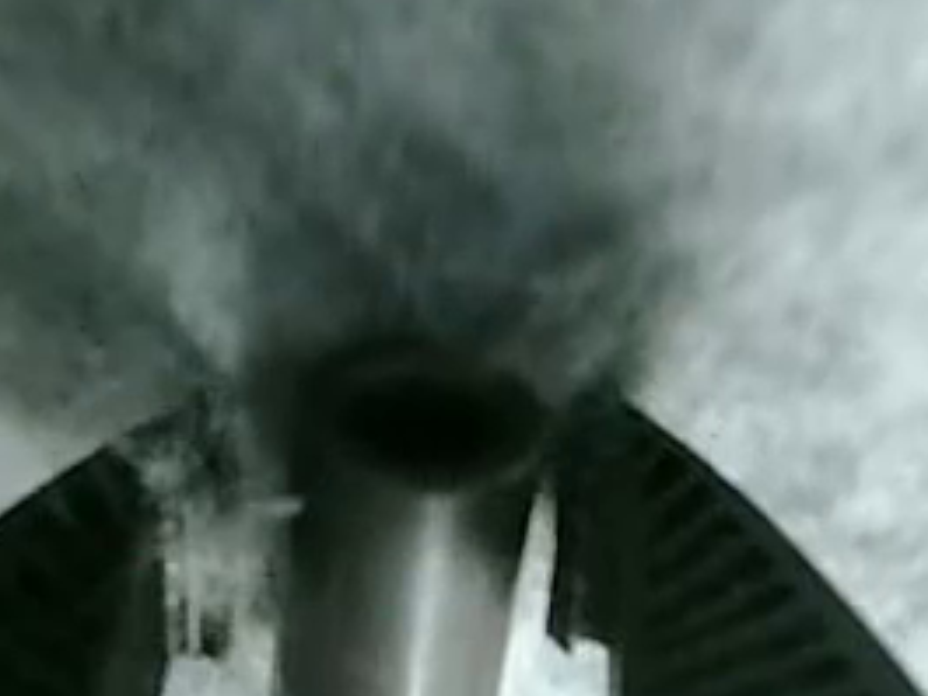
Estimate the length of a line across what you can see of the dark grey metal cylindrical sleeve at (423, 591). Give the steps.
Actual size ≈ 1.6 cm
Edge pixels: (290, 568), (514, 608)
Size in pixels = √((514 - 290)² + (608 - 568)²) = 228 px
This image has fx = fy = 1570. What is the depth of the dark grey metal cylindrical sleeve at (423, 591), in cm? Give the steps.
Distance from the camera = focal length × actual size / size in pixels = 1570 × 1.6 / 228 = 11.0 cm
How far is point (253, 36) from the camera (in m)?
0.104
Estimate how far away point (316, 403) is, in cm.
11.5
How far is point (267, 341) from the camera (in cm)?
11.6
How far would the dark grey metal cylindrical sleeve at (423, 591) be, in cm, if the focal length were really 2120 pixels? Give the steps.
Distance from the camera = focal length × actual size / size in pixels = 2120 × 1.6 / 228 = 14.9 cm
